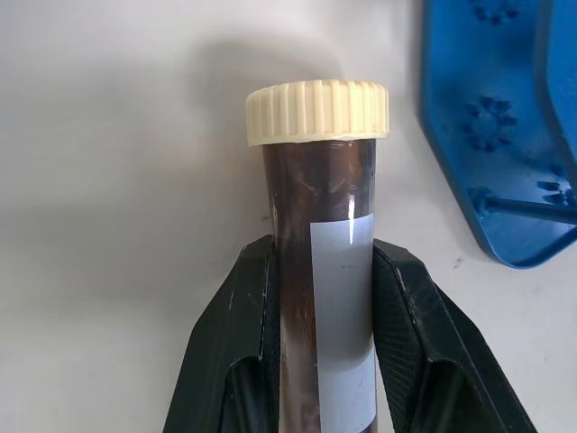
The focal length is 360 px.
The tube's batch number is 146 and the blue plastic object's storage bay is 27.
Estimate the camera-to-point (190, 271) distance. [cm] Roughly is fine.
10 centimetres.
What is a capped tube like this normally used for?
holding small samples or substances
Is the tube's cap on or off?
on
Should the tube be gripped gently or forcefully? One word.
gently
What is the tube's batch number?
146
